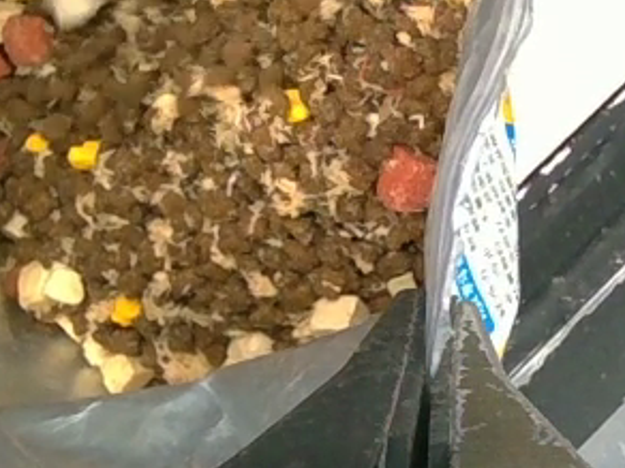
camera range to the point at <456, 325>: 12 centimeters
the point at <611, 110> z distance from camera: 41 centimeters
camera-to-point at <581, 201> distance: 42 centimeters
